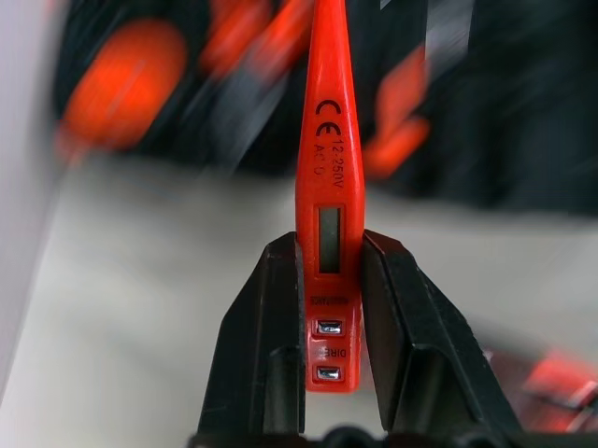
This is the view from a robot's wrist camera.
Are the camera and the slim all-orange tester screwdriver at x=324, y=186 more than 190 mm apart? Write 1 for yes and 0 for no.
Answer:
0
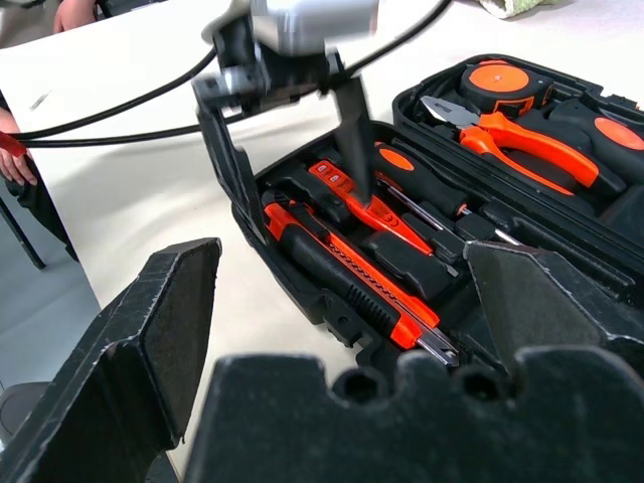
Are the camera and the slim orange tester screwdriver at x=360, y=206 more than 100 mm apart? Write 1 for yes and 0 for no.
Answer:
1
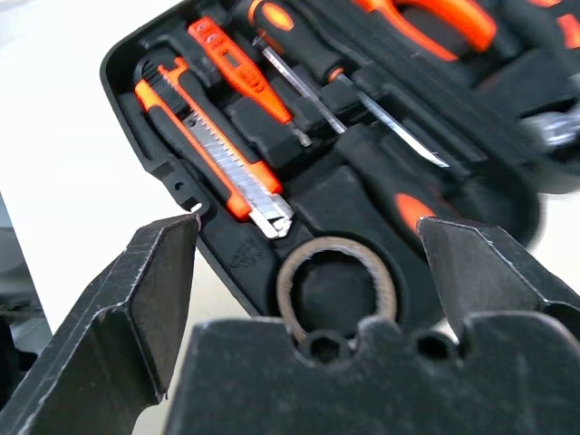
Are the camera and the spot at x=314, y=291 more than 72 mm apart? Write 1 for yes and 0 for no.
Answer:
1
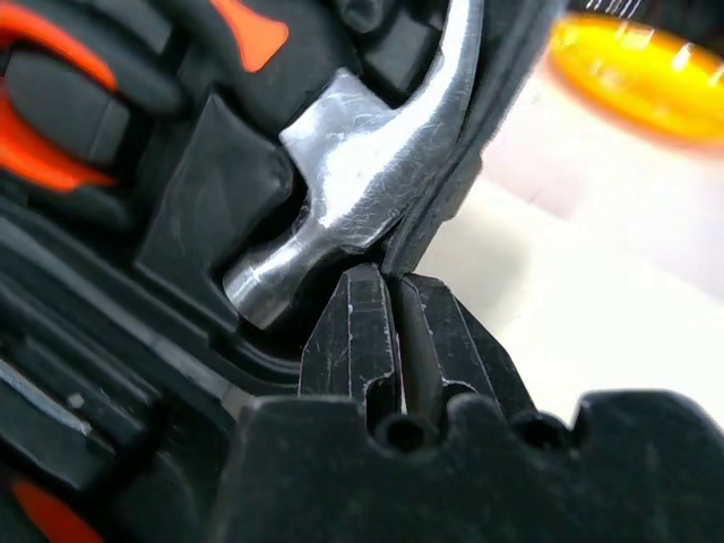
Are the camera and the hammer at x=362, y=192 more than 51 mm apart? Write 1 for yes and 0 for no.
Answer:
1
